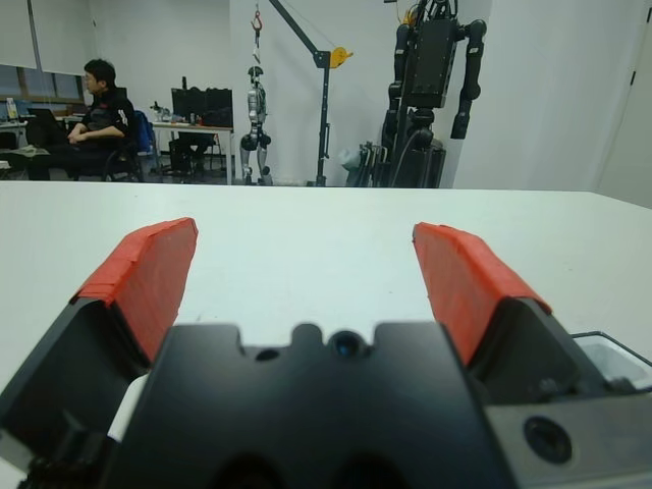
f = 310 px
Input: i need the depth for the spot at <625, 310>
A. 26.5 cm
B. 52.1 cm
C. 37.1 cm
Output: A.
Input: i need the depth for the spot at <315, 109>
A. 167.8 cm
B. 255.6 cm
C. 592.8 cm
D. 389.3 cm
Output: B.
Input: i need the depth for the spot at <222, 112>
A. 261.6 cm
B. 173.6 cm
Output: A.
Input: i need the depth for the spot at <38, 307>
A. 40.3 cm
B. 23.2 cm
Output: B.
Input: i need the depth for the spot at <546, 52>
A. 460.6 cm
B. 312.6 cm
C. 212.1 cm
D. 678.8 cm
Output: C.
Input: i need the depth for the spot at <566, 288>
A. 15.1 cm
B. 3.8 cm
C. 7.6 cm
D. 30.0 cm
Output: D.
